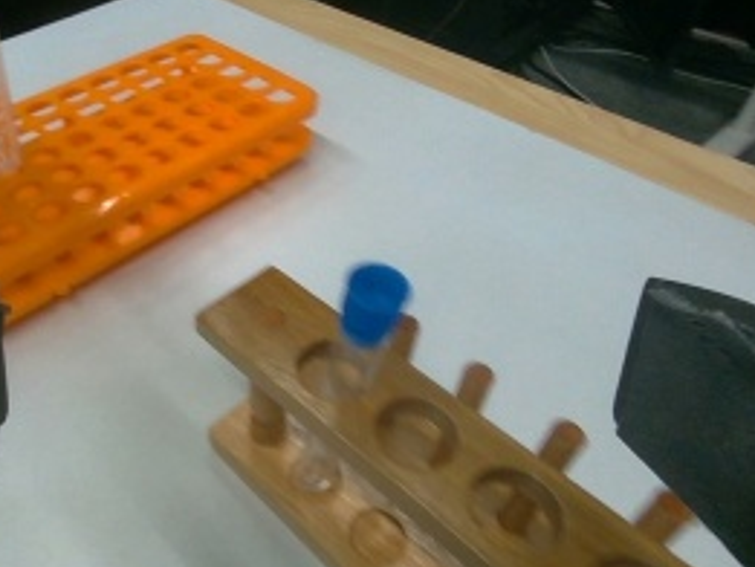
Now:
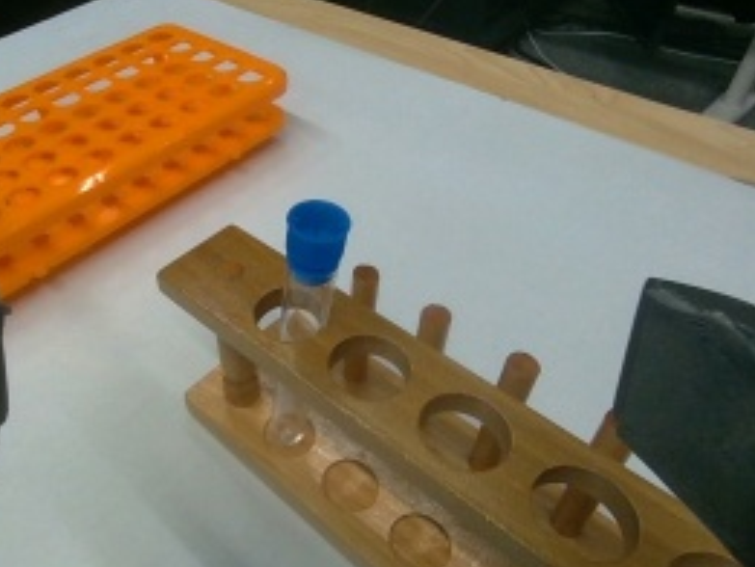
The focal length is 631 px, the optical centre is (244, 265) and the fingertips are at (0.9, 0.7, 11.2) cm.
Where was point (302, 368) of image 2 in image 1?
[345, 429]
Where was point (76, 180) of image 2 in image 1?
[102, 197]
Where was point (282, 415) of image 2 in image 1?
[309, 459]
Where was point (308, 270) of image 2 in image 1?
[362, 334]
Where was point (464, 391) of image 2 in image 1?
[513, 466]
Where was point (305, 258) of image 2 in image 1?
[362, 324]
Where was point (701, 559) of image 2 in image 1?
out of view
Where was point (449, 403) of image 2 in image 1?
[496, 475]
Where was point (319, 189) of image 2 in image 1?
[346, 216]
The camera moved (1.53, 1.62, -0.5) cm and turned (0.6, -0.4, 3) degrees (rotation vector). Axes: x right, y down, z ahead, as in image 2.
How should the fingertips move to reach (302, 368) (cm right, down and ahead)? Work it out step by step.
In image 1: (345, 429)
Lens distortion: small
Corrected for the turn = (345, 429) rotated by (-0.6, 0.4, -3) degrees = (358, 431)
Shift in y = 431 - 368 = 63 px
Pixels from centre = 431 - 265 = 166 px
Depth = (focal length * move down - pixels from centre * move ahead) / shift = (631 * 1.62 - 166 * (-0.5)) / 63 = (1022.22 - (-83)) / 63 = 1105.22 / 63 = 17.5 cm
Right of the camera = (x - centre x) * depth / focal length = (302 - 244) * 17.5 / 631 = 1.6 cm
Down from the camera = (y - centre y) * depth / focal length = (368 - 265) * 17.5 / 631 = 2.9 cm
Offset = (right, down, depth) - fingertips = (1.6, 2.9, 17.5) - (0.9, 0.7, 11.2) = (0.7, 2.2, 6.3) cm
Between the fingers? no
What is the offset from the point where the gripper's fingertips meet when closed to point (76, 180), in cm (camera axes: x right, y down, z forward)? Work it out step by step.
In image 1: (102, 197)
Lens distortion: small
Corrected for the turn = (102, 197) rotated by (-0.6, 0.4, -3) degrees = (104, 211)
Shift in y = 211 - 180 = 31 px
Pixels from centre = 211 - 265 = -54 px
Depth = (focal length * move down - pixels from centre * move ahead) / shift = (631 * 1.62 - (-54) * (-0.5)) / 31 = (1022.22 - 27) / 31 = 995.22 / 31 = 32.1 cm
Right of the camera = (x - centre x) * depth / focal length = (76 - 244) * 32.1 / 631 = -8.5 cm
Down from the camera = (y - centre y) * depth / focal length = (180 - 265) * 32.1 / 631 = -4.3 cm
Offset = (right, down, depth) - fingertips = (-8.5, -4.3, 32.1) - (0.9, 0.7, 11.2) = (-9.4, -5.0, 20.9) cm
Between the fingers? no
